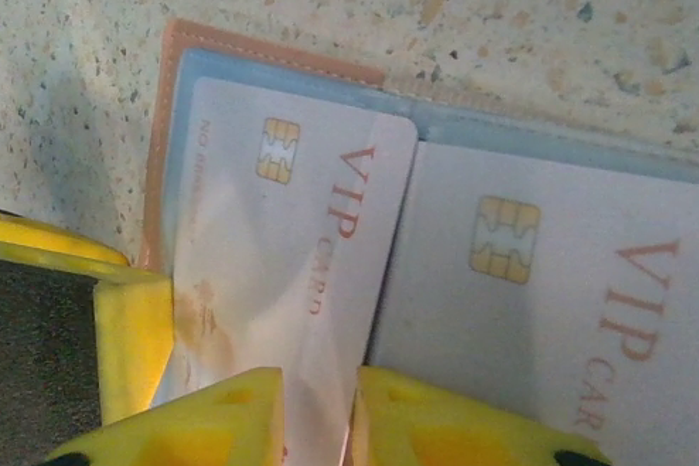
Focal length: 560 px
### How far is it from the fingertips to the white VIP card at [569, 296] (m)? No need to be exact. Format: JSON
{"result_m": 0.04}

